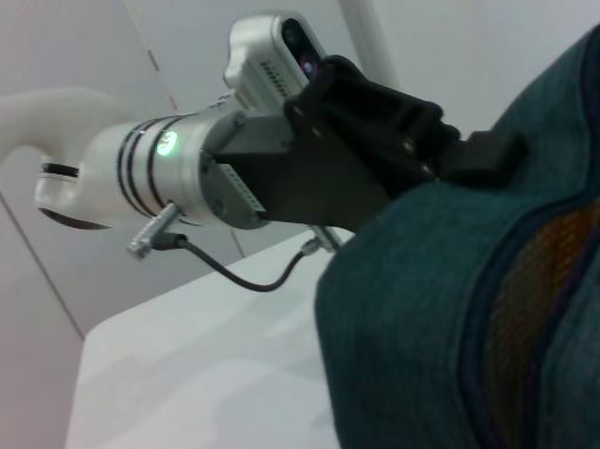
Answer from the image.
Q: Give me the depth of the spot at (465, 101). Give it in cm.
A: 104.6
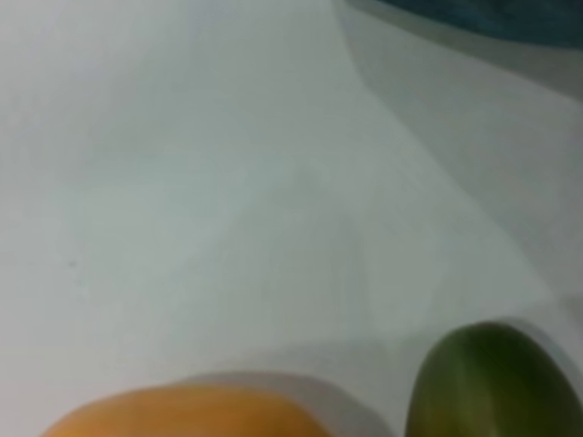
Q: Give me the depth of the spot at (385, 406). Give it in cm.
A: 21.5
